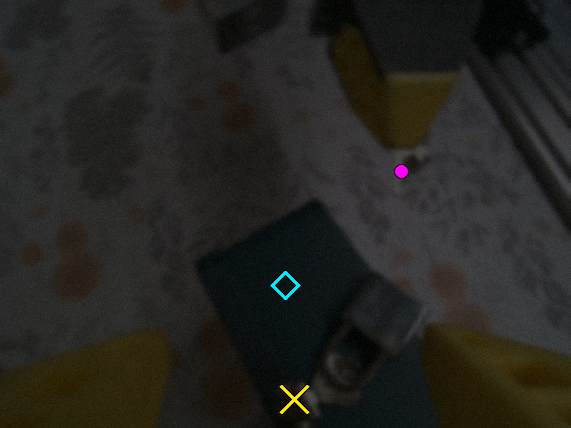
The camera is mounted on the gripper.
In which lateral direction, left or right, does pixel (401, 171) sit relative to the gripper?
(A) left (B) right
B
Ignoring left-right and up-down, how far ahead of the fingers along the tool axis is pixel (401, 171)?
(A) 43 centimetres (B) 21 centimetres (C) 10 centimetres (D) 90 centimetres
C
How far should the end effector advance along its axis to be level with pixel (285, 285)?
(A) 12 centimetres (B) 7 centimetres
B
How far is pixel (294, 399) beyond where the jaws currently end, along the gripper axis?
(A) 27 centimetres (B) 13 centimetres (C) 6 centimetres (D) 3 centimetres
D
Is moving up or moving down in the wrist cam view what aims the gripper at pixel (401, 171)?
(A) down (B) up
B
